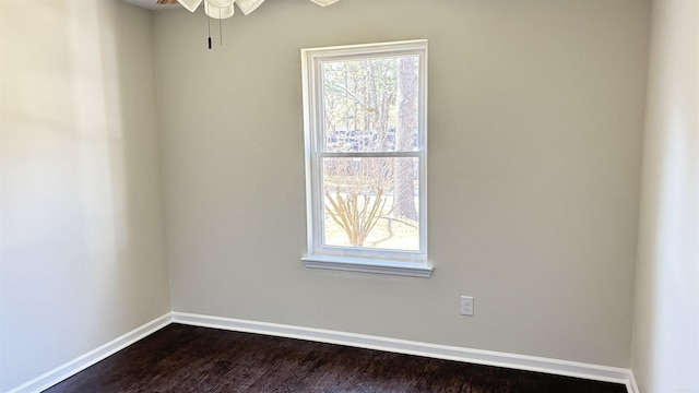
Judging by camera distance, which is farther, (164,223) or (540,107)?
(164,223)

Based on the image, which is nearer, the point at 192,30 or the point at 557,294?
the point at 557,294

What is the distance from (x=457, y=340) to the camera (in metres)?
2.93

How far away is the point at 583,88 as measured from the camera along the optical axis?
2512 millimetres

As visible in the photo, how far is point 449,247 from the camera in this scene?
2887 mm

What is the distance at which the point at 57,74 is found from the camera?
2.68 metres

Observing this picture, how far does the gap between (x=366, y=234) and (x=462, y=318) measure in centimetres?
83

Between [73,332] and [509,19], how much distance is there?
3.22 meters

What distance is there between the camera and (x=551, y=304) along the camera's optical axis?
2.72 m

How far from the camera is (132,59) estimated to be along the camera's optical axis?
3209 millimetres

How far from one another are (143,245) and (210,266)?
19.8 inches

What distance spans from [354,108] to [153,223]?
68.9 inches

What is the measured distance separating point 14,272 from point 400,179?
2.28 m

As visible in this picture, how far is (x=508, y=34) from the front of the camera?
2613mm

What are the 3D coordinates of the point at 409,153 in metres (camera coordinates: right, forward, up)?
(0.39, 2.98, 0.28)

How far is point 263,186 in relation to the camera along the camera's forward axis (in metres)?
3.24

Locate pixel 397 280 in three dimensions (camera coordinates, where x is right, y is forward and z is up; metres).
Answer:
(0.31, 3.02, -0.55)

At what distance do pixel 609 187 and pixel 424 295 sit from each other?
1.27 m

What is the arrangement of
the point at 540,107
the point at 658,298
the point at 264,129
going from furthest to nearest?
the point at 264,129 → the point at 540,107 → the point at 658,298

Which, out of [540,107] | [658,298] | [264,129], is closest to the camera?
[658,298]

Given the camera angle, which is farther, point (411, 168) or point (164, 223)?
point (164, 223)

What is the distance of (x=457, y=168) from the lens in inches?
110

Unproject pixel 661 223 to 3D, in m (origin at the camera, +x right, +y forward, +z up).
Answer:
(1.41, 2.06, -0.12)
